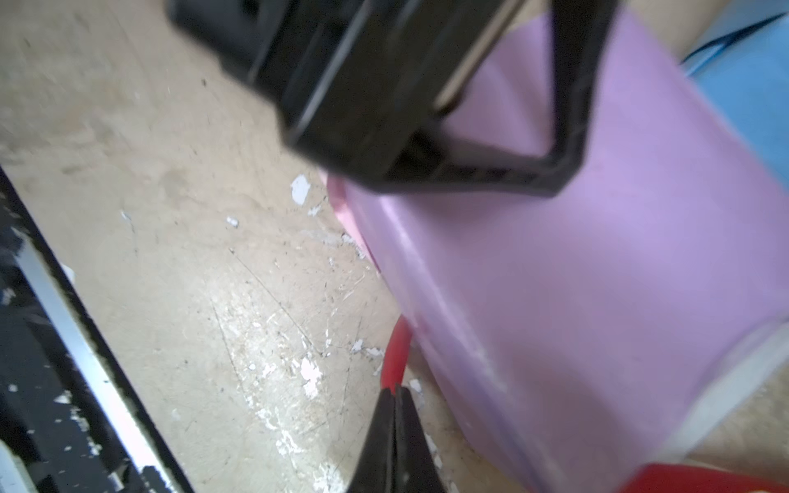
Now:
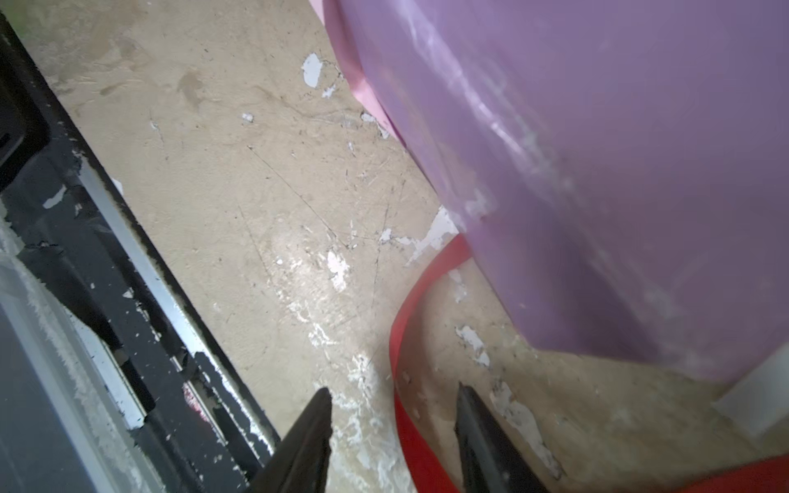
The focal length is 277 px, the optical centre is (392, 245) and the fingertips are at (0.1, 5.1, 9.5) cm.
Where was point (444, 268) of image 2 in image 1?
[407, 378]
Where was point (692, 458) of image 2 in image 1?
out of view
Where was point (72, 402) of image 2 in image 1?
out of view
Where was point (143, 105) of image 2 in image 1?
[115, 192]
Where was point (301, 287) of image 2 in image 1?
[272, 393]
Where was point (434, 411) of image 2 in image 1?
out of view
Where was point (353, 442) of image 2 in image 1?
out of view
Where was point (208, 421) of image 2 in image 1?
out of view
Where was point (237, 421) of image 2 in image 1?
out of view
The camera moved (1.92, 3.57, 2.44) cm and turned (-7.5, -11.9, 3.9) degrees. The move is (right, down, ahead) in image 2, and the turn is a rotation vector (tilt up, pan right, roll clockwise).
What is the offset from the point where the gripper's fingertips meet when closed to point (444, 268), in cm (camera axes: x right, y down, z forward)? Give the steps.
In image 1: (407, 378)
Lens distortion: small, but non-square pixels can throw off triangulation
Depth ≈ 12.7 cm
Right of the camera = (x - centre x) · depth / focal length = (444 - 392) · 12.7 / 277 = 2.4 cm
Down from the camera = (y - centre y) · depth / focal length = (268 - 245) · 12.7 / 277 = 1.1 cm
Offset = (right, down, depth) - fingertips = (2.4, 1.1, 12.7) - (0.1, 5.1, 9.5) = (2.3, -4.0, 3.2) cm
Would the fingertips close on that exact spot? no
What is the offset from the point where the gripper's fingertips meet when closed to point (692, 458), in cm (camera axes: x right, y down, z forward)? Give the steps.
In image 1: out of view, so can't triangulate
Depth ≈ 10.6 cm
Right of the camera ≈ 11.5 cm
Down from the camera ≈ 7.6 cm
Offset = (right, down, depth) - fingertips = (11.5, 7.6, 10.6) - (0.1, 5.1, 9.5) = (11.4, 2.5, 1.1) cm
Would the fingertips close on that exact spot? no
